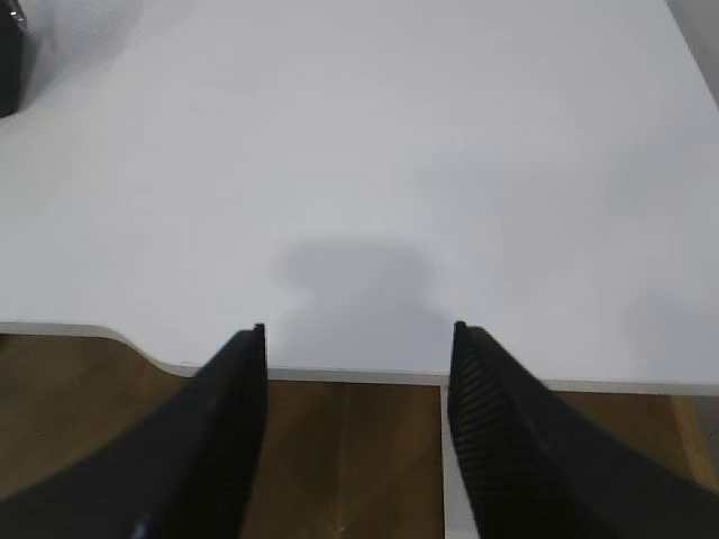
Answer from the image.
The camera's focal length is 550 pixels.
### Which of the two, the point at 297,367 or the point at 437,67, is further from the camera?
The point at 437,67

### Is the point at 519,45 nearer than 100 cm to the camera or not?
Yes

### I need to know which of the point at 465,73 and the point at 123,271 is farther from the camera.
The point at 465,73

### How far into the scene is the point at 275,437, counting from the camera?
111.3 cm

### From the point at 437,67, how far is the point at 123,271?
31.9 cm

### How far back from the lens is the point at 289,241?
39.1 cm

